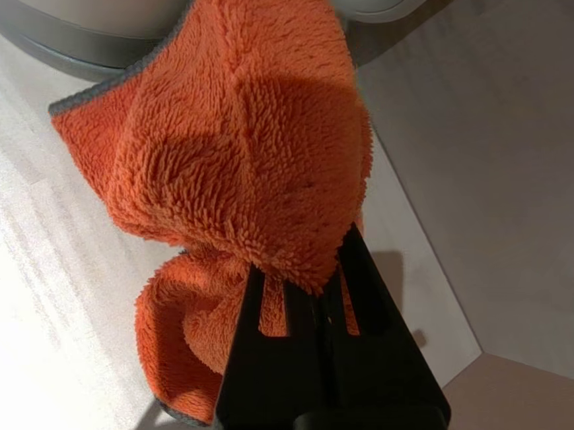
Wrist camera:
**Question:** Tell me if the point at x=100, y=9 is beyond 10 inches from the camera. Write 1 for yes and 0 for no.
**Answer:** 0

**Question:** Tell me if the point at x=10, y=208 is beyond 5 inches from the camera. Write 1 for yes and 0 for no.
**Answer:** 1

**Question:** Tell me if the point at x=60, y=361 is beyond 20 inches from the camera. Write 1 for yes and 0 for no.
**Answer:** 0

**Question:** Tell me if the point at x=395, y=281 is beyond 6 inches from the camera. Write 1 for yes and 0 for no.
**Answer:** 1

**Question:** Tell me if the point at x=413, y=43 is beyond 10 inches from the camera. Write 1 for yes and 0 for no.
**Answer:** 0

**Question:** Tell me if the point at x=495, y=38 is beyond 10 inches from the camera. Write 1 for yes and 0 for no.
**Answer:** 0

